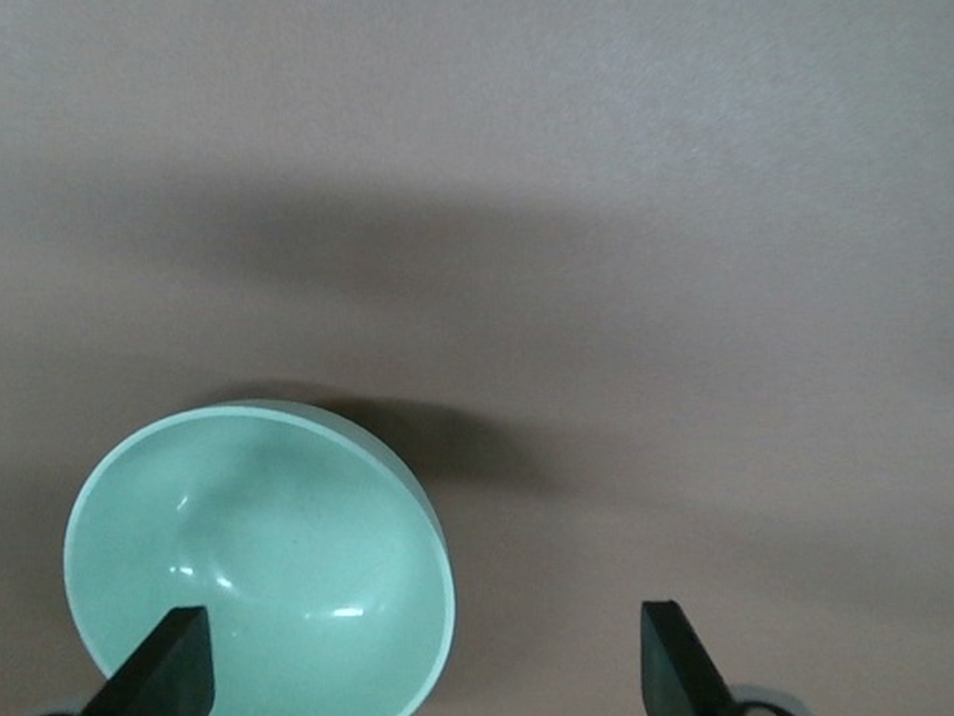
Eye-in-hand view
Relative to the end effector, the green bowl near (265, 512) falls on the left.
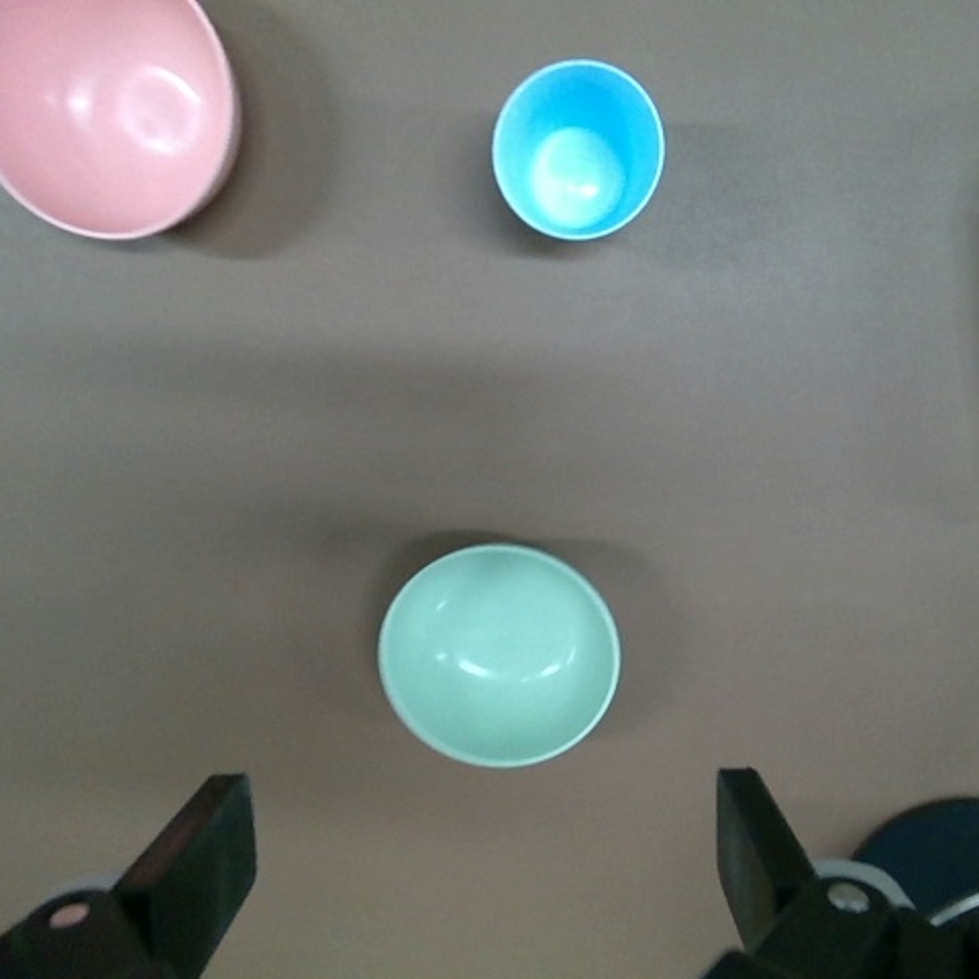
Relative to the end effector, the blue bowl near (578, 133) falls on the right.
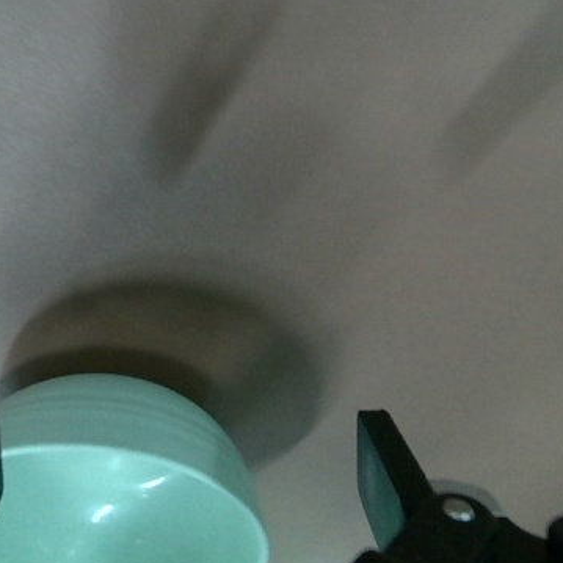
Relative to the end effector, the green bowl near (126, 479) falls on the left.
